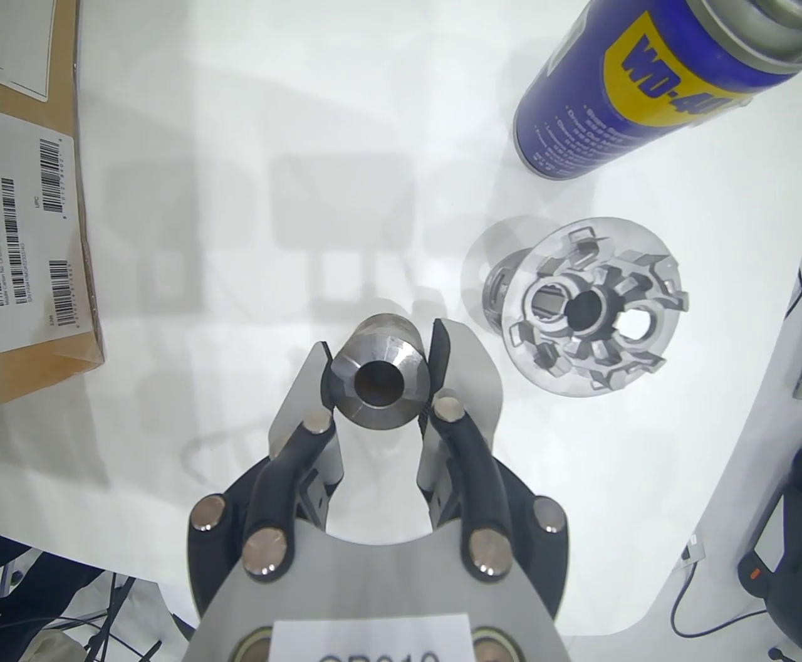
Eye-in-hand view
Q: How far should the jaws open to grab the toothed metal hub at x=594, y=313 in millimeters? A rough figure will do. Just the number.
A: 56
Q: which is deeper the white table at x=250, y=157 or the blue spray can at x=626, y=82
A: white table
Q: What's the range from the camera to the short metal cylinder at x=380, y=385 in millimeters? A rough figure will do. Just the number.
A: 103
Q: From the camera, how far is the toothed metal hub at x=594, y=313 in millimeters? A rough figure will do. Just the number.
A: 101
